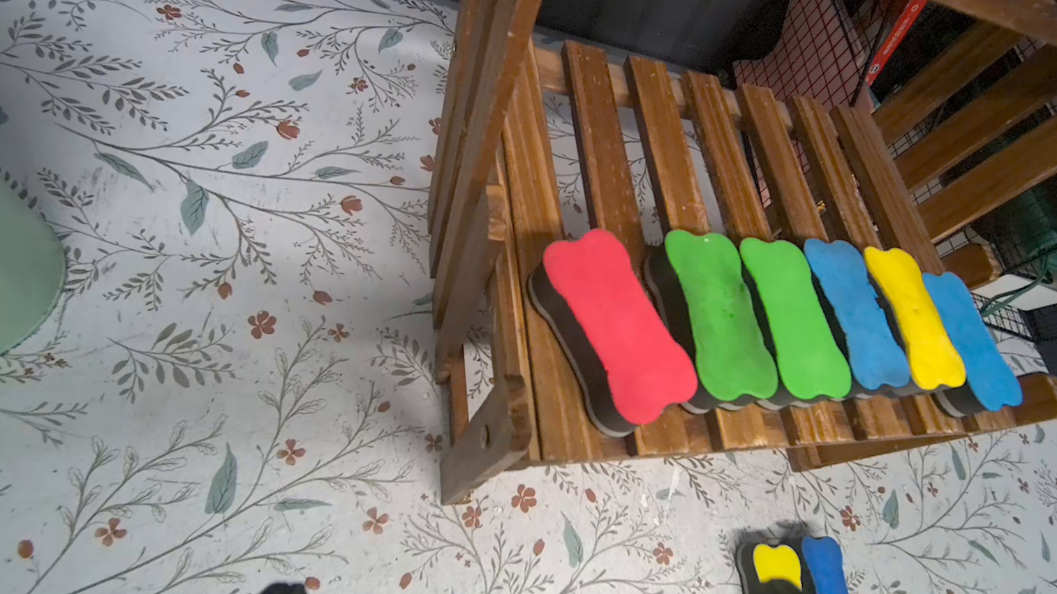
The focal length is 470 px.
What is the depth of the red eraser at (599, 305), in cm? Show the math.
Actual size ≈ 6.9 cm
Edges: (562, 241), (661, 412)
Size in the image = sqrt((661 - 562)^2 + (412 - 241)^2) = 198 px
Depth = focal length * actual size / size in the image = 470 * 6.9 / 198 = 16.4 cm
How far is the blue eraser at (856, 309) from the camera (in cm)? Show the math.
Actual size ≈ 6.7 cm
Edges: (830, 242), (887, 385)
Size in the image = sqrt((887 - 830)^2 + (385 - 242)^2) = 154 px
Depth = focal length * actual size / size in the image = 470 * 6.7 / 154 = 20.4 cm
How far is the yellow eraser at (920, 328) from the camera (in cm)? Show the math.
Actual size ≈ 6.6 cm
Edges: (888, 250), (943, 385)
Size in the image = sqrt((943 - 888)^2 + (385 - 250)^2) = 146 px
Depth = focal length * actual size / size in the image = 470 * 6.6 / 146 = 21.2 cm
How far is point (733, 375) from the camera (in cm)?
17.1
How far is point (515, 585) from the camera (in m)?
0.284
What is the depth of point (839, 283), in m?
0.216
